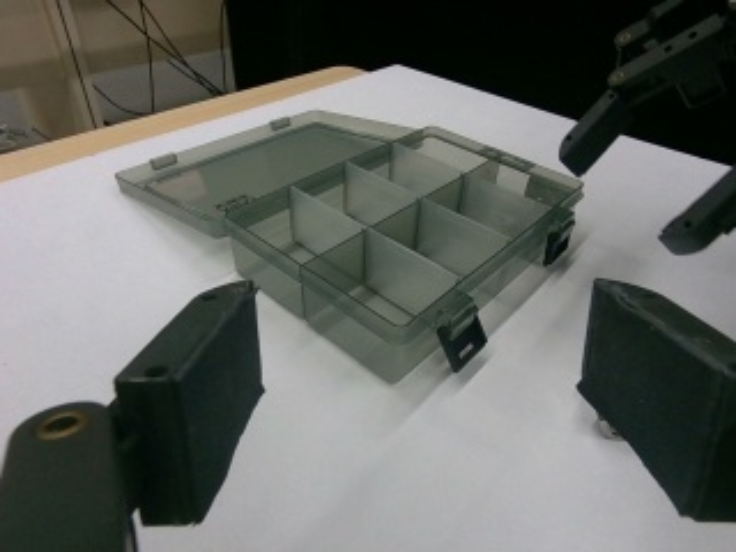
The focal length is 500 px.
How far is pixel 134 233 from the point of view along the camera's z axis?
1.204 ft

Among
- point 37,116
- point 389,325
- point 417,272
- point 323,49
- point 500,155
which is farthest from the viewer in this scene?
point 37,116

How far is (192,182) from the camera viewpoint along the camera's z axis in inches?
16.60

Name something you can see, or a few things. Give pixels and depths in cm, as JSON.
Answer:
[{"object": "box", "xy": [380, 238], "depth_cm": 27.0}]

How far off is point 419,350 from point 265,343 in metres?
0.092

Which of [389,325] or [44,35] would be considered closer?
[389,325]

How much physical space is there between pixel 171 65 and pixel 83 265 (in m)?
1.511

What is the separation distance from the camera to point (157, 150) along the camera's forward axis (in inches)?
19.21

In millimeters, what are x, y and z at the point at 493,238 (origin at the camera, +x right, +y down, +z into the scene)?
(72, -22, 282)

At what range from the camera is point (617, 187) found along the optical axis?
1.263 ft

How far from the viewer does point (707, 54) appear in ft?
0.729

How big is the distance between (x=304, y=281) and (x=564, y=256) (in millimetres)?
175

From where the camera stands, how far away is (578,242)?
1.087 ft

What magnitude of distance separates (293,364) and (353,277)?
2.25 inches

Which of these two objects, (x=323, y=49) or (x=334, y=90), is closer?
(x=334, y=90)

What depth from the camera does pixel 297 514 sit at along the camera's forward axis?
0.199 meters

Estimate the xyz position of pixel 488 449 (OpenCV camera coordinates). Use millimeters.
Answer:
(53, 76, 217)

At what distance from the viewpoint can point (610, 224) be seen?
34.7 cm
